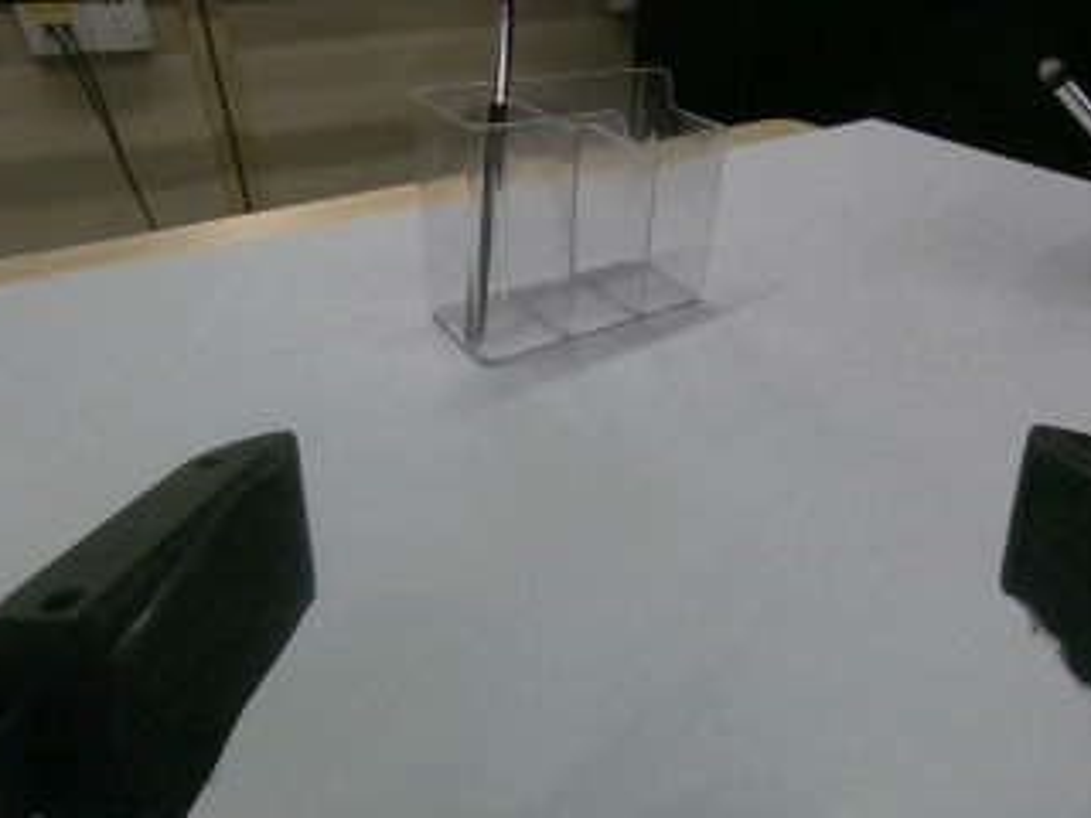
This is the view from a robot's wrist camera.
the organizer at column 601, row 202 width, estimated: 13.2 centimeters.
depth of the organizer at column 601, row 202: 30.4 centimeters.
